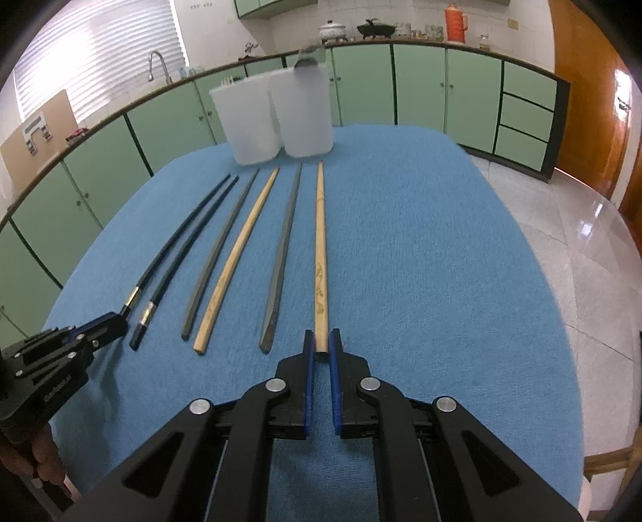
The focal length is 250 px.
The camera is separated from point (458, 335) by 121 mm.
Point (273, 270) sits 174 mm from the camera.
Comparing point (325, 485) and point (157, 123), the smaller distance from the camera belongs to point (325, 485).
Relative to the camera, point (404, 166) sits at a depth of 253 mm.
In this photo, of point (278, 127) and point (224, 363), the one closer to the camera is point (224, 363).
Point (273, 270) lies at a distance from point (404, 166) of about 194 mm.
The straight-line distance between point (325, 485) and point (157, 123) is 1640 mm.
